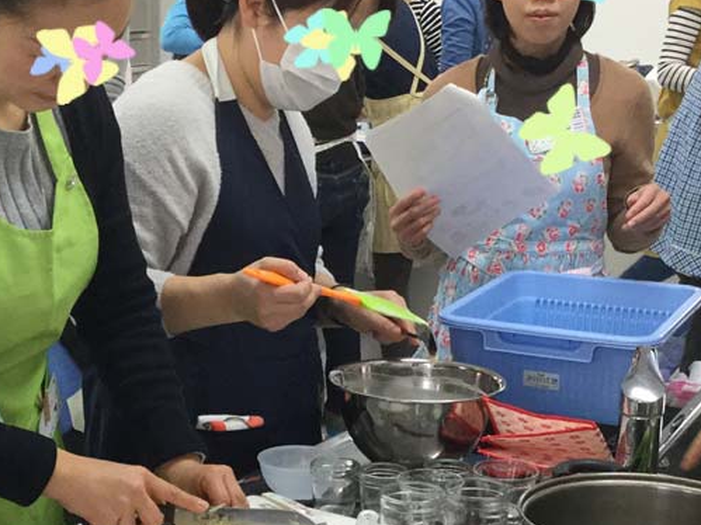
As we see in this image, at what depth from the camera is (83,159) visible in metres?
1.78

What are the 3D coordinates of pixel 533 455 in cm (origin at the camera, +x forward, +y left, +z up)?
(194, -27, -29)

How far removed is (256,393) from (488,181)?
612 mm

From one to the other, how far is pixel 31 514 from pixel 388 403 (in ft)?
1.70

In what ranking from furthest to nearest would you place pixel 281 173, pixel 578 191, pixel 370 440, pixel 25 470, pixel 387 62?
pixel 387 62
pixel 578 191
pixel 281 173
pixel 370 440
pixel 25 470

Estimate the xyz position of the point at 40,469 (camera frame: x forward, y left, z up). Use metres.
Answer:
(1.55, 0.37, -0.25)

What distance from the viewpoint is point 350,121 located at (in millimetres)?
2971

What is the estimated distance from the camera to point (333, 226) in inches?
103

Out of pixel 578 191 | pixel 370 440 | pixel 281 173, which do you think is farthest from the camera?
pixel 578 191

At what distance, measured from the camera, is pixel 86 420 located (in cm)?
214

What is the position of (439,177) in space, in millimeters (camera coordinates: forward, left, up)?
(2460, -166, 159)

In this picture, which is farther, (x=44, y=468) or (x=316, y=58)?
(x=316, y=58)

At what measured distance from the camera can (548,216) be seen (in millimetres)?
2837

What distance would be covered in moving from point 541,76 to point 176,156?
1.11 metres

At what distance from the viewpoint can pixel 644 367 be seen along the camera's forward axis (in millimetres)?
1831

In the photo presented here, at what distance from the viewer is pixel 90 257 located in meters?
1.75

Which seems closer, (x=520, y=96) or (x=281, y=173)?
(x=281, y=173)

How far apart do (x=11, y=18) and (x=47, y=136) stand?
0.24 meters

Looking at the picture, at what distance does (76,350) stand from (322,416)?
1.57ft

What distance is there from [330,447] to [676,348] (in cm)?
76

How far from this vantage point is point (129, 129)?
2097 millimetres

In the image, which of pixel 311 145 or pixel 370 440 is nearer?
pixel 370 440

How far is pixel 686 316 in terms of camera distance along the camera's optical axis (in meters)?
2.25
